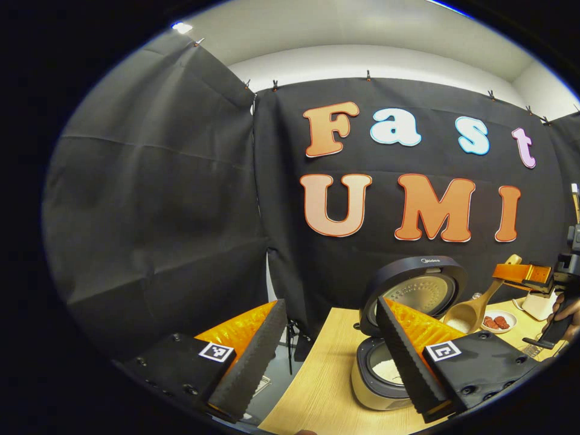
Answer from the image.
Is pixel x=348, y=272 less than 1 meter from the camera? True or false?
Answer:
true
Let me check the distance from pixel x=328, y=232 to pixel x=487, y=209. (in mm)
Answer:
791 millimeters
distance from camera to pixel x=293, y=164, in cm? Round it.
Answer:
94 centimeters
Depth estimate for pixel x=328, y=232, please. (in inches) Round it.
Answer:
35 inches
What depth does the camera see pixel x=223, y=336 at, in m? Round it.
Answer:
0.09 meters
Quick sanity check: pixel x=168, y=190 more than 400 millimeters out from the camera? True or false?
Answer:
true
